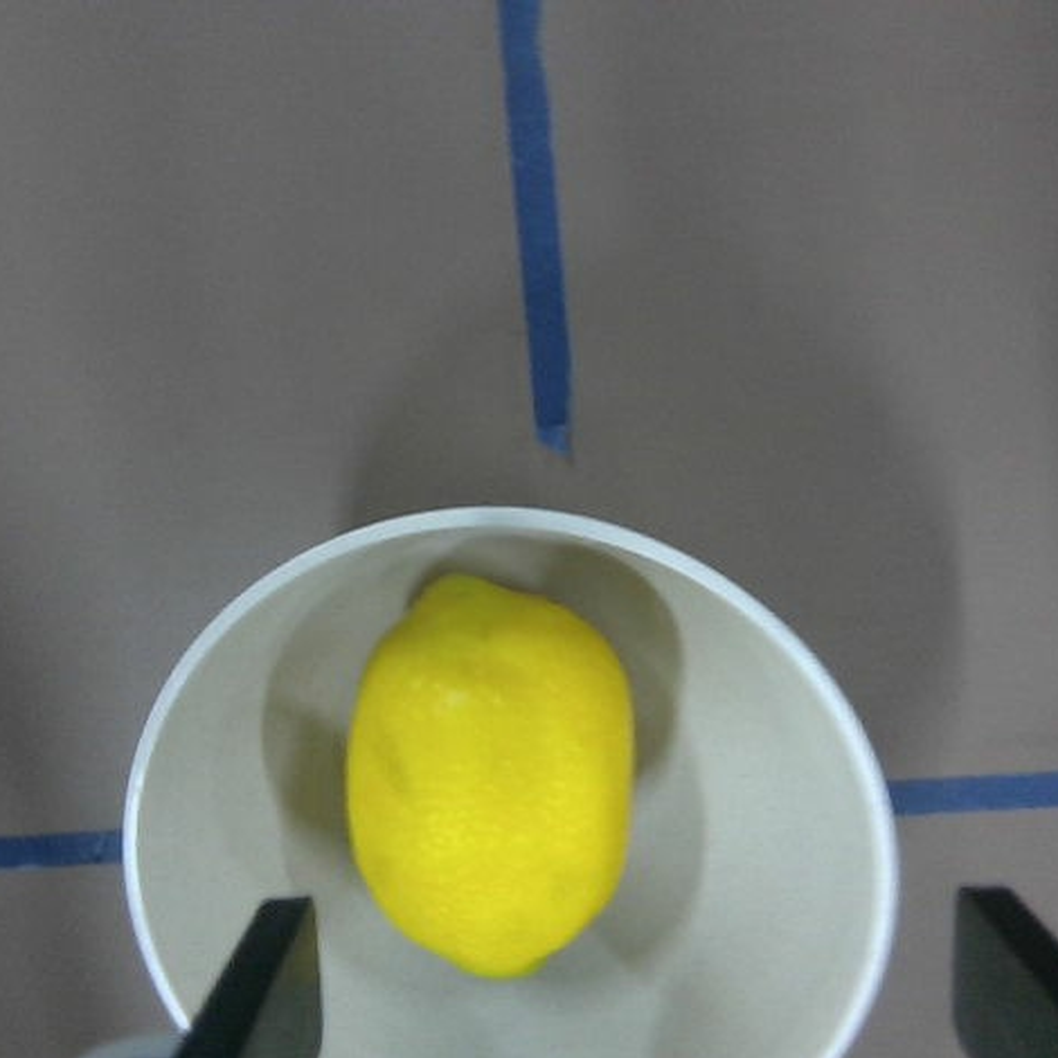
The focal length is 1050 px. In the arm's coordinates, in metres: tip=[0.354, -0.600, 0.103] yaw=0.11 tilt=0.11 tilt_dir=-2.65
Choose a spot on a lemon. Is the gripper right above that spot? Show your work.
Lemon: pixel (491, 775)
Where the gripper would land: (637, 762)
Offset right in the image ≈ -0.029 m
Offset up in the image ≈ 0.004 m
Image right, in the arm's axes = (cos(yaw), sin(yaw)) = (cos(0.11), sin(0.11)) = (0.994, 0.110)
Image up, in the arm's axes = (-sin(yaw), cos(yaw)) = (-0.110, 0.994)
Move = offset right · image right + offset up · image up = -0.029 · (0.994, 0.110) + 0.004 · (-0.110, 0.994) = (-0.029, 0.001) m
Target = tip + move = (0.354, -0.600) + (-0.029, 0.001) = (0.325, -0.599) m
Length of the move = √((-0.029)² + 0.001²) = 0.029 m
Lined up (within 0.02 m)? 0.029 ≥ 0.02, so no
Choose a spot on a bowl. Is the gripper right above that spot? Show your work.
Bowl: pixel (775, 856)
Where the gripper would land: (637, 762)
Offset right in the image ≈ 0.030 m
Offset up in the image ≈ -0.026 m
Image right, in the arm's axes = (cos(yaw), sin(yaw)) = (cos(0.11), sin(0.11)) = (0.994, 0.110)
Image up, in the arm's axes = (-sin(yaw), cos(yaw)) = (-0.110, 0.994)
Move = offset right · image right + offset up · image up = 0.030 · (0.994, 0.110) + (-0.026) · (-0.110, 0.994) = (0.033, -0.023) m
Target = tip + move = (0.354, -0.600) + (0.033, -0.023) = (0.387, -0.623) m
Length of the move = √(0.033² + (-0.023)²) = 0.040 m
Lined up (within 0.02 m)? 0.040 ≥ 0.02, so no
